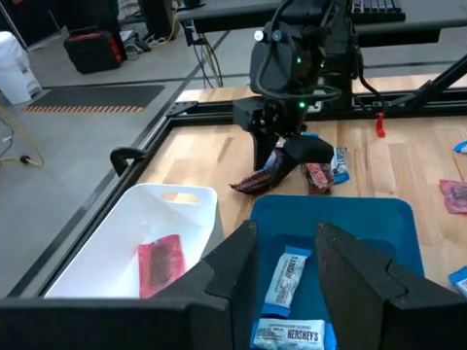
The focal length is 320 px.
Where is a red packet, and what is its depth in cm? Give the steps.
Pixel: (161, 258)
Edges: (139, 270), (184, 261)
Span in the image = √((184 - 139)² + (270 - 261)²) = 46 px
Actual span ≈ 6.1 cm
Distance from the camera = focal length × actual span / span in the image = 320 × 6.1 / 46 = 42.4 cm
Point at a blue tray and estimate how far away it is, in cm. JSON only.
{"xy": [376, 219], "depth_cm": 38.6}
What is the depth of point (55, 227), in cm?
183.5
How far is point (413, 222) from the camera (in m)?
0.34
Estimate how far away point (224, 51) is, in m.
3.53
